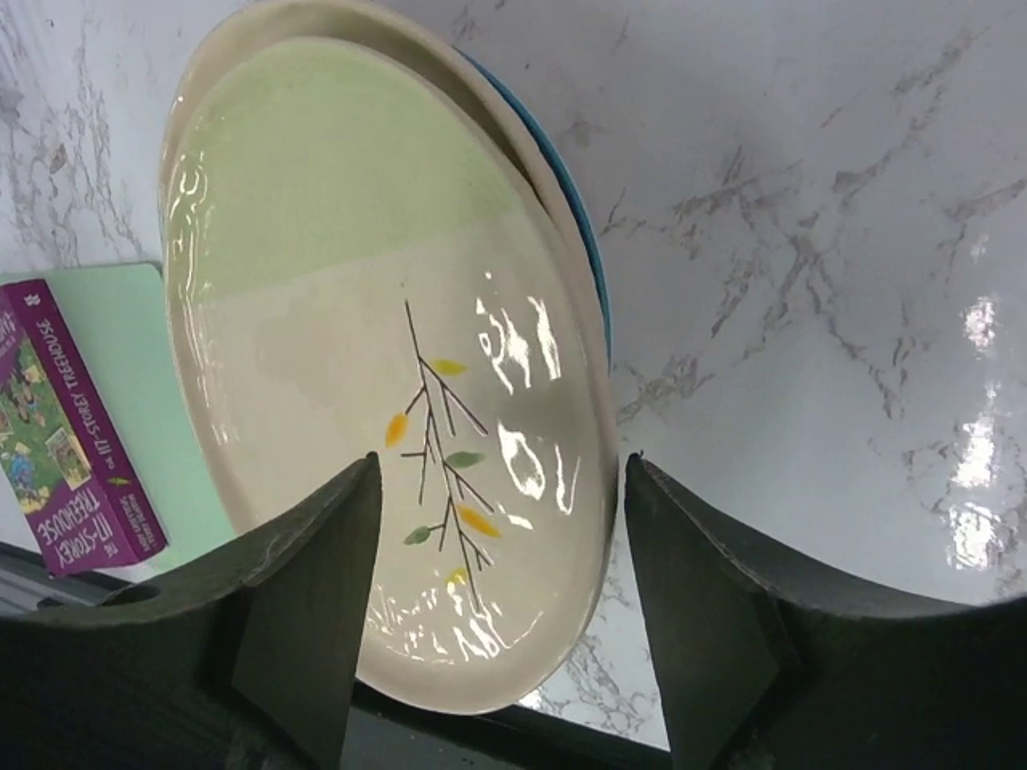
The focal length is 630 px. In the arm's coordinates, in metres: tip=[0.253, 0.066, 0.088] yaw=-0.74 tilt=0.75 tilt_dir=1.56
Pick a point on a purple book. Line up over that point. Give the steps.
Purple book: pixel (81, 496)
Spot straight below the gripper: (535, 450)
Error right in the picture: about -0.376 m
Error up in the picture: about -0.140 m
Picture right, in the arm's axes = (cos(yaw), sin(yaw)) = (cos(-0.74), sin(-0.74)) = (0.738, -0.674)
Picture up, in the arm's axes = (-sin(yaw), cos(yaw)) = (0.674, 0.738)
Move = error right * picture right + error up * picture up = -0.376 * (0.738, -0.674) + (-0.140) * (0.674, 0.738) = (-0.372, 0.150) m
Target = tip + move = (0.253, 0.066) + (-0.372, 0.150) = (-0.119, 0.216) m
Length of the move = sqrt((-0.372)^2 + 0.150^2) = 0.401 m
Lined up already (within 0.02 m)? 0.401 >= 0.02, so no
